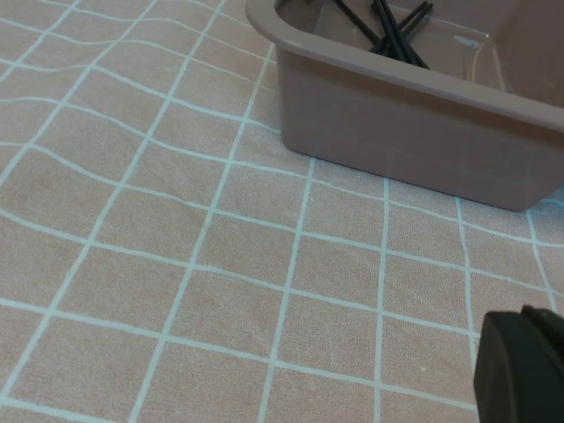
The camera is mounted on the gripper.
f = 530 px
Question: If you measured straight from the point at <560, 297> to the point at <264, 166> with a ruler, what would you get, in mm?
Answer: 181 mm.

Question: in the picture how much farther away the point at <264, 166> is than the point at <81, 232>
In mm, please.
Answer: 56 mm.

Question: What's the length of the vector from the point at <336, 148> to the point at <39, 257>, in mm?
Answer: 164 mm.

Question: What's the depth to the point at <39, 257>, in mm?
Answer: 239 mm.

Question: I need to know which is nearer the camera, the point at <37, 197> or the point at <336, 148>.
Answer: The point at <37, 197>.

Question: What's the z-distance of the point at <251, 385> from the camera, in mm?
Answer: 218 mm.

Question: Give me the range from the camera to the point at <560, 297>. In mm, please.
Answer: 285 mm.

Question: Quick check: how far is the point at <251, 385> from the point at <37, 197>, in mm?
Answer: 136 mm.

